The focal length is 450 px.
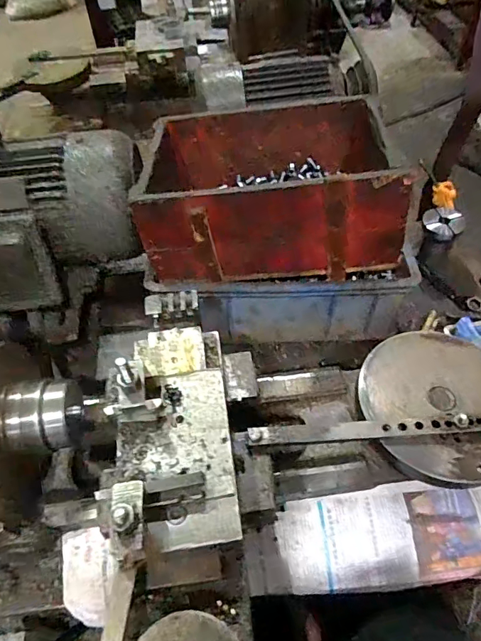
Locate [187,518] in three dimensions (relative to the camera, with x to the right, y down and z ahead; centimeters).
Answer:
(-4.8, 17.8, 40.8)

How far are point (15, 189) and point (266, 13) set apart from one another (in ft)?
2.559

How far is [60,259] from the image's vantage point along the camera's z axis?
632 mm

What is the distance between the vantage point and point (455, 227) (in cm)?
77.3

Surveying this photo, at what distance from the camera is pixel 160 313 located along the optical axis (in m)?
0.579

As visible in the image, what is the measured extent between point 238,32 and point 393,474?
3.480 ft

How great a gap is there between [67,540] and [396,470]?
0.404 m

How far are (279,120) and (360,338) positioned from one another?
381 mm

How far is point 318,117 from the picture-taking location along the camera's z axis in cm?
73.5

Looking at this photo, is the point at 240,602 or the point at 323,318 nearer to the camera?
the point at 240,602

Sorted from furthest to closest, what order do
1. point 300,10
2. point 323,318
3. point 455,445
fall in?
point 300,10, point 323,318, point 455,445

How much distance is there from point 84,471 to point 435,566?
0.437 metres

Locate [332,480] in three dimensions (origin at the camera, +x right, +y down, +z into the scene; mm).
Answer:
(100, 174, 494)

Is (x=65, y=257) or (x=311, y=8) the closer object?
(x=65, y=257)

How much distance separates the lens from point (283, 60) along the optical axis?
0.886 metres

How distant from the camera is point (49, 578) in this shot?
564mm

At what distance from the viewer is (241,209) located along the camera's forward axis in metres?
0.581

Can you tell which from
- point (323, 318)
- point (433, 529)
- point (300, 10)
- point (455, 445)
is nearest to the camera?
point (455, 445)

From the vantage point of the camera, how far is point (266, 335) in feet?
2.414

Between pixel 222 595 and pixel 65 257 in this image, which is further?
pixel 65 257

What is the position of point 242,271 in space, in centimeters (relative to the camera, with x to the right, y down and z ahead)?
(0.3, -6.9, 64.3)

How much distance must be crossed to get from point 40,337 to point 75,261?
0.150 meters

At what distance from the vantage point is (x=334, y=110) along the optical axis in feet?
2.392
